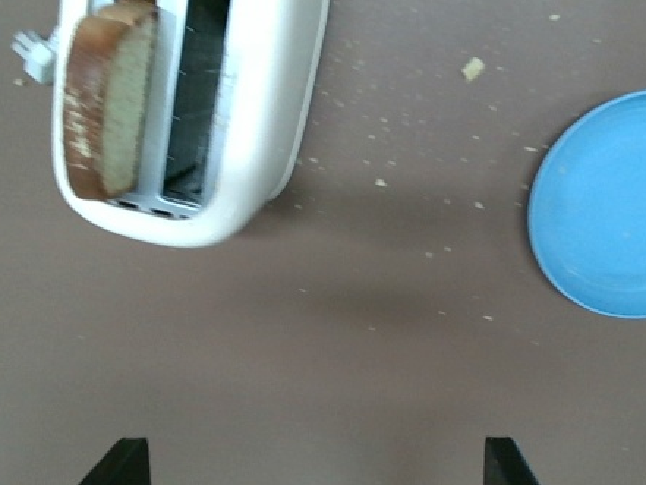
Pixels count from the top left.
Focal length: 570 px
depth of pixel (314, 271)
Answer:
0.531 m
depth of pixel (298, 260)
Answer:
0.528 m
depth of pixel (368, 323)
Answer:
0.541 m
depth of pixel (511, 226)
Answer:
0.498 m
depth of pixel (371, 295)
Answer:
0.532 m
